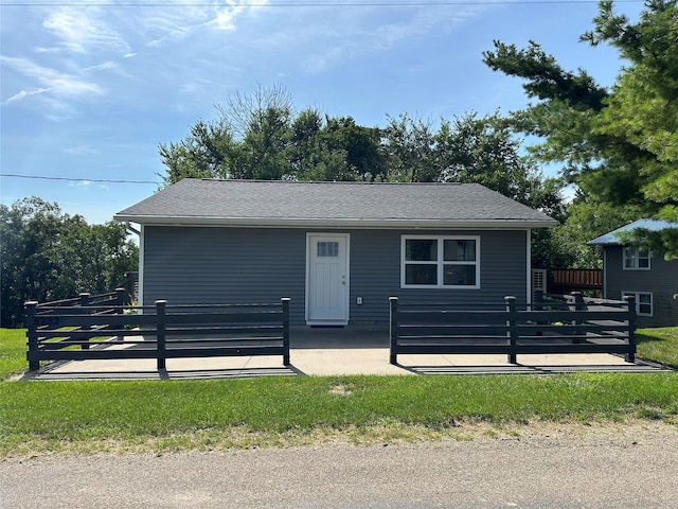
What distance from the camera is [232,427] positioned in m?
4.52

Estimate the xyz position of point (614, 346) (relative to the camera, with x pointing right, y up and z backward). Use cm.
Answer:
(440, -146, -764)

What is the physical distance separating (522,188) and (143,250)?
866 inches

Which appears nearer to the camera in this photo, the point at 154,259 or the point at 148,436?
the point at 148,436

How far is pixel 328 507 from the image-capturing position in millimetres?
3154

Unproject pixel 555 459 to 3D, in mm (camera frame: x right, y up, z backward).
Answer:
(1774, -1679, -3924)

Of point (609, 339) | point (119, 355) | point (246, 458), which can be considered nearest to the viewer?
point (246, 458)

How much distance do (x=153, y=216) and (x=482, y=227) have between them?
7.34m

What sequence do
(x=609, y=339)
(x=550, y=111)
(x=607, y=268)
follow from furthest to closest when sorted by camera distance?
(x=607, y=268) > (x=550, y=111) > (x=609, y=339)

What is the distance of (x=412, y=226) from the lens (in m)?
10.9

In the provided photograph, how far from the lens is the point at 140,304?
35.9 ft

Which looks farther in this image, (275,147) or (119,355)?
(275,147)

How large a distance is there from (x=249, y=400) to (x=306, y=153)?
29542mm

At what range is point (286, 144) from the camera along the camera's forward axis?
110ft

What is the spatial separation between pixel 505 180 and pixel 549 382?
2154 centimetres

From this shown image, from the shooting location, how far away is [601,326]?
302 inches

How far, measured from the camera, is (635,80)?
7.74 meters

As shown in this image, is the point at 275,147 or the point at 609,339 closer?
the point at 609,339

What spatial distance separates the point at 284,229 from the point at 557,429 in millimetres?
7706

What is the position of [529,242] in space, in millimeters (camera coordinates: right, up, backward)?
(4459, 286, -11234)

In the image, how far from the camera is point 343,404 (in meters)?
5.07

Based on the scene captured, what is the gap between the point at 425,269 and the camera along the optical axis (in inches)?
445

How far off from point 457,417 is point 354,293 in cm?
653
